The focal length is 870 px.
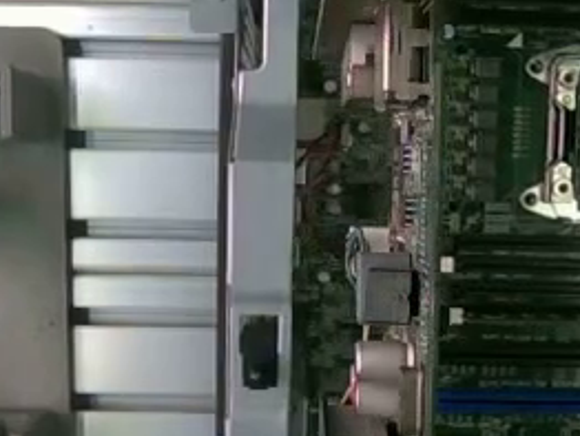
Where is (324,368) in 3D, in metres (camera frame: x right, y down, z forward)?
(0.015, 0.066, 0.378)

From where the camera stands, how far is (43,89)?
38.8 cm

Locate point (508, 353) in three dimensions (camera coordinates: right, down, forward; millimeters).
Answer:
(95, 59, 374)

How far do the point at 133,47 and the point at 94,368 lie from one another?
14.6 centimetres

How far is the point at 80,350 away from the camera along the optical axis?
39.9 cm

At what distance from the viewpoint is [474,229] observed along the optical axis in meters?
0.374

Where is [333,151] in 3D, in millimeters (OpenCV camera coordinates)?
(19, -28, 373)

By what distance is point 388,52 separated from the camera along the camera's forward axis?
132mm

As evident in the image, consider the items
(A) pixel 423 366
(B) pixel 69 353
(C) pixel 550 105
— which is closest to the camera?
(A) pixel 423 366

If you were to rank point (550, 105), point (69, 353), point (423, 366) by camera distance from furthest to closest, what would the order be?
point (69, 353)
point (550, 105)
point (423, 366)

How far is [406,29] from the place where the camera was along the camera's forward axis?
0.429ft

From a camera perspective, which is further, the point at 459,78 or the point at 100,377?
the point at 100,377

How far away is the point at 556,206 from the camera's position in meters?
0.372

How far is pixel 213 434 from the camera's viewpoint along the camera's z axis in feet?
1.307

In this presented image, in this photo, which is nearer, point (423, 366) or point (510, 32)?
point (423, 366)

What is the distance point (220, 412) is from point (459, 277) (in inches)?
4.93

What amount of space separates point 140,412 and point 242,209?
0.205 metres

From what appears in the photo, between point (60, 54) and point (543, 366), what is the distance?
251mm

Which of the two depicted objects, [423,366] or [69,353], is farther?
[69,353]

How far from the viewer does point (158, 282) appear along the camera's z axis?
0.397m

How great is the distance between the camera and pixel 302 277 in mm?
375

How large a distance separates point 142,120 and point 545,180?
178mm

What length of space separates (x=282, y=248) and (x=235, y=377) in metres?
0.036
